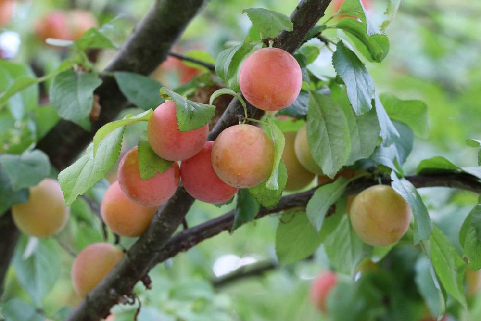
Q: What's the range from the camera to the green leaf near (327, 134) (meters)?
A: Estimated at 0.469 meters.
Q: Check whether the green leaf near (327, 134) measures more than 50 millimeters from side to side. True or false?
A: false
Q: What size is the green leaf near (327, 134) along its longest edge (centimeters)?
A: I make the green leaf near (327, 134) about 4.7 centimeters.
